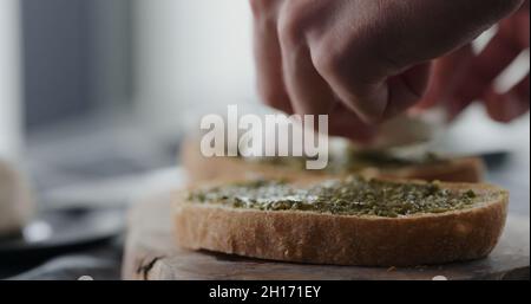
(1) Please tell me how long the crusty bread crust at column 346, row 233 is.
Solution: 136 mm.
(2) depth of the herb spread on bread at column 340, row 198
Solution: 553 mm.
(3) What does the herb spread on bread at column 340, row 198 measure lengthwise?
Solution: 129 mm.
